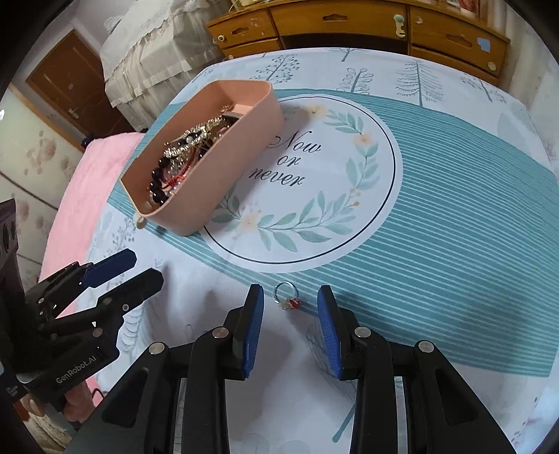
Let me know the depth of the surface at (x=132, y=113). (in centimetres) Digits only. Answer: 134.3
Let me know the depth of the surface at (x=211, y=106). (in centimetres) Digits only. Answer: 23.2
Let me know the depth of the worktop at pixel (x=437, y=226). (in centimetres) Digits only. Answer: 13.0
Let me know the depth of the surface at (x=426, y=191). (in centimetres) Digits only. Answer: 14.0
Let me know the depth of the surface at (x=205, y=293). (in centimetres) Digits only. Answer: 16.5
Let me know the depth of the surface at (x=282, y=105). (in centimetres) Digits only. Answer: 21.5
